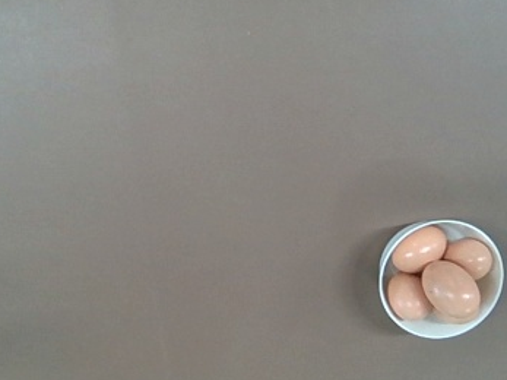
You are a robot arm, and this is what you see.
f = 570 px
Query: Along the camera axes (x right, y down, z forward), how far is the brown egg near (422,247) from the camera in each direction? Give signed values in cm.
Result: [18.3, 4.3, 53.5]
